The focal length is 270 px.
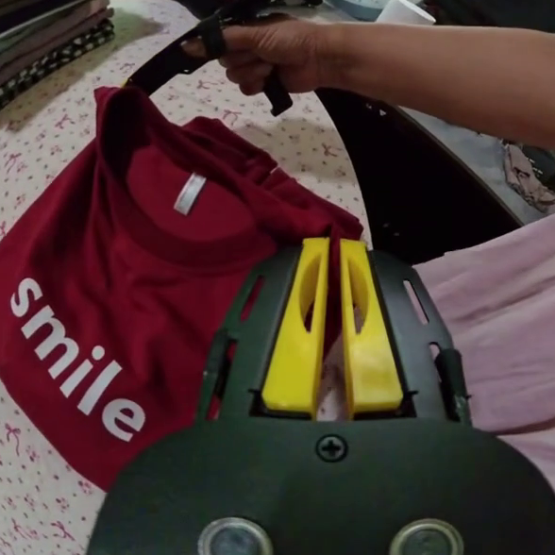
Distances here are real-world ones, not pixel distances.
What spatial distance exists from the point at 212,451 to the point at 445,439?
51 mm

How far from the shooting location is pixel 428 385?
61 mm

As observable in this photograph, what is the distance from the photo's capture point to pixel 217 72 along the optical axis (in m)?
0.349

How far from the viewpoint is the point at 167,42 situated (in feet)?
1.175

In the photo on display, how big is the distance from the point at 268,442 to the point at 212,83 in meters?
0.446

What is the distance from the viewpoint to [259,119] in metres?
0.330

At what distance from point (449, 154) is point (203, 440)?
509 millimetres

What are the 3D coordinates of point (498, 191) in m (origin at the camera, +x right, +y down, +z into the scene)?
(0.413, -0.156, 0.365)

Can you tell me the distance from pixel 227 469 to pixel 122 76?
1.634ft

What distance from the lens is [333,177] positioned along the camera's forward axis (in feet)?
1.053

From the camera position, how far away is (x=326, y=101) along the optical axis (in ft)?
1.374

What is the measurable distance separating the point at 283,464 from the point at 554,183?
0.781 m

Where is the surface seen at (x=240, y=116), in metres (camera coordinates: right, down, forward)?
(-0.060, -0.217, 0.325)

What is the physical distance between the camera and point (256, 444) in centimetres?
5.3

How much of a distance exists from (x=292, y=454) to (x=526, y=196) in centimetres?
63.9

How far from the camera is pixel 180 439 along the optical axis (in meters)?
0.056

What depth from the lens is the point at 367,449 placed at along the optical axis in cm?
4.8

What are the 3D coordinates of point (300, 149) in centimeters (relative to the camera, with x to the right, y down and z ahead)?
(2.6, -16.9, 32.6)
